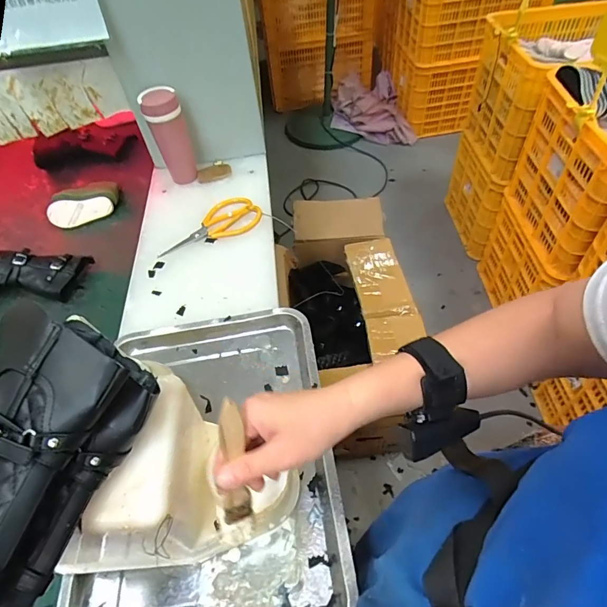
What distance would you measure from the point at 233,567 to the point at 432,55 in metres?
2.40

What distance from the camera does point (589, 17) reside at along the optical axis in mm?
1548

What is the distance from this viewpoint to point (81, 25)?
66.2 centimetres

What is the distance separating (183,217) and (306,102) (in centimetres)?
209.5

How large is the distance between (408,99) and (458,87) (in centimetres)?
27.4

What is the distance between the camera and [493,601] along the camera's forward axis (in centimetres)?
20.9

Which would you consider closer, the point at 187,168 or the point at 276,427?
the point at 276,427

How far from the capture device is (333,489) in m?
0.45

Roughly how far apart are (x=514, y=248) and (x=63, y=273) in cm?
129.4

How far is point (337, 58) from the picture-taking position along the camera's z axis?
236.8cm

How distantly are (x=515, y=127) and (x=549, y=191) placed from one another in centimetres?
26.4

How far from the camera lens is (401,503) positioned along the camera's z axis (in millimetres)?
452

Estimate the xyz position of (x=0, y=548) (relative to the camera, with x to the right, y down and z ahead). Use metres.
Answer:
(-0.183, 0.148, 0.253)

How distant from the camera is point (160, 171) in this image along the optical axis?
0.87m

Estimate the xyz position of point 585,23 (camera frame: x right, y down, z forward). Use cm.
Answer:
(105.4, -104.8, 157.0)

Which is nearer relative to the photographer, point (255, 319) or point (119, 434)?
point (119, 434)

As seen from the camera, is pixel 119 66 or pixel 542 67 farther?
pixel 542 67

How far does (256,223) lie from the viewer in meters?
0.75

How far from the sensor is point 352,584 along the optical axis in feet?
1.32

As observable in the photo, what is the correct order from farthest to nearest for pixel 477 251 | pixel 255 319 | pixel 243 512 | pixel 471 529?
pixel 477 251 → pixel 255 319 → pixel 243 512 → pixel 471 529

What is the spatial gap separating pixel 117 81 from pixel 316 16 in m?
2.09

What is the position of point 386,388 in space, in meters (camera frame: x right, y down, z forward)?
(0.063, 0.064, 0.318)

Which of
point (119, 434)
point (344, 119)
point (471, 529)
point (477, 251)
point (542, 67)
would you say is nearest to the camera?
point (471, 529)
